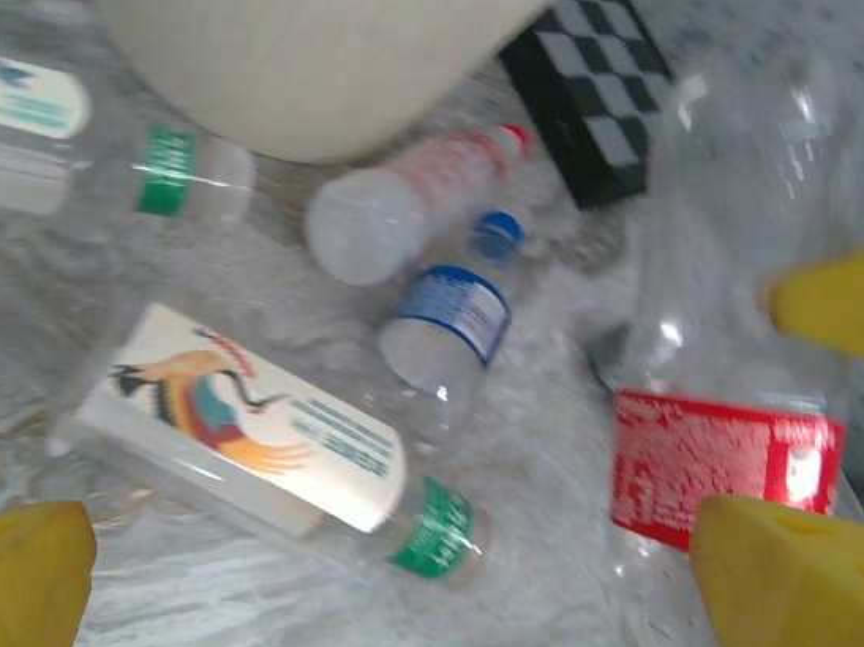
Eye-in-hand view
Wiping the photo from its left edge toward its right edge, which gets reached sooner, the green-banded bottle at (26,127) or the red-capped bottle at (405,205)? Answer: The green-banded bottle.
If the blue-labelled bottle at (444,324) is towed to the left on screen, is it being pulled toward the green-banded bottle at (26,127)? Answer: Yes.
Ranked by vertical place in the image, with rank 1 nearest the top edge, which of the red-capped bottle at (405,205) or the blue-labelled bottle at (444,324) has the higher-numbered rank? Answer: The blue-labelled bottle.
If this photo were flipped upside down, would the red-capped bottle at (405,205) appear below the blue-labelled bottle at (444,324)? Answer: Yes.
